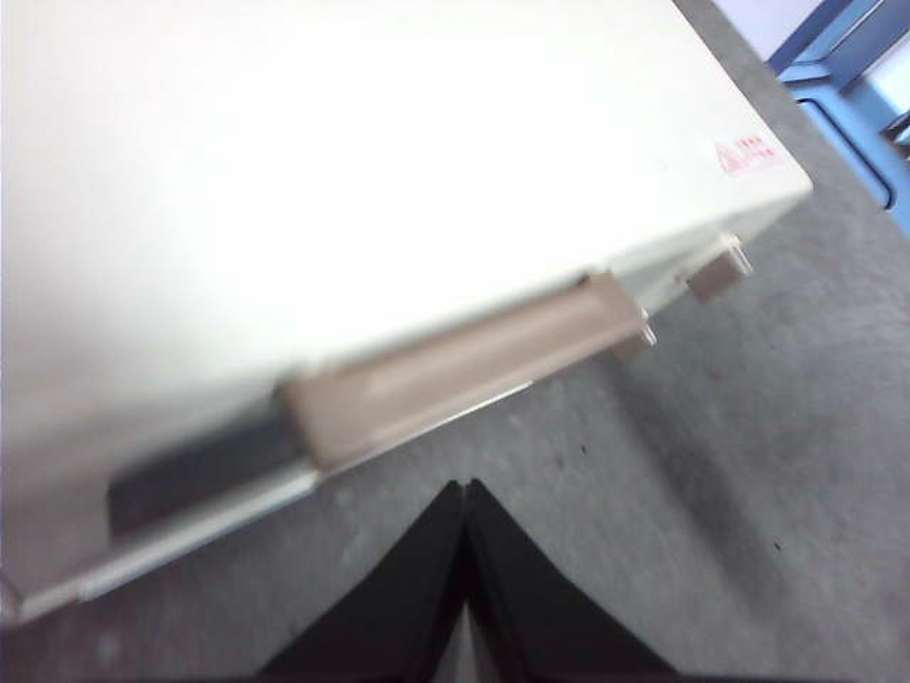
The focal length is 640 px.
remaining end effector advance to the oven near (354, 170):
10cm
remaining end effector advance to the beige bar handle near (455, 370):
7cm
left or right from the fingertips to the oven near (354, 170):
Left
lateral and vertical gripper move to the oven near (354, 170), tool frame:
Left: 3cm and up: 5cm
